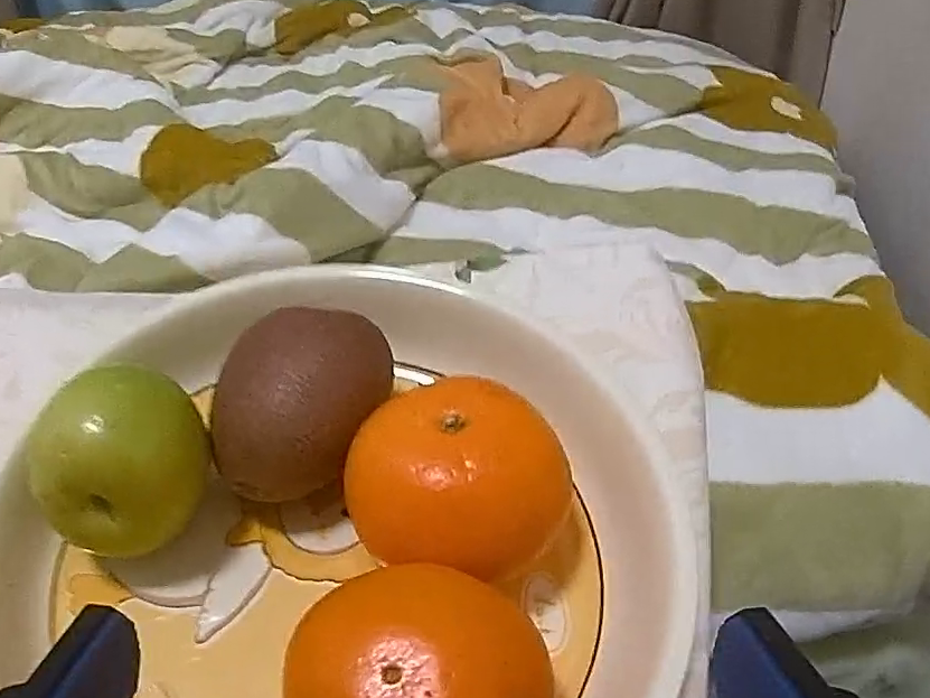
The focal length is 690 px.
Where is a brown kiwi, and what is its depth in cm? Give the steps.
Pixel: (304, 377)
Endpoints: (236, 492), (348, 311)
Size in pixels = sqrt((348 - 236)**2 + (492 - 311)**2) = 213 px
Physical size ~ 6.1 cm
Distance from the camera = focal length * physical size / size in pixels = 690 * 6.1 / 213 = 19.8 cm
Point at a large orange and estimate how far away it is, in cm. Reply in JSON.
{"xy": [416, 680], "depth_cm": 12.3}
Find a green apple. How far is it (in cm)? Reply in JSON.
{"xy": [118, 447], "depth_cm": 16.2}
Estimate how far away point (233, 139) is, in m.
0.733
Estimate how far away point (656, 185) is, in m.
0.650
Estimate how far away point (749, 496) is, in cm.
35.1
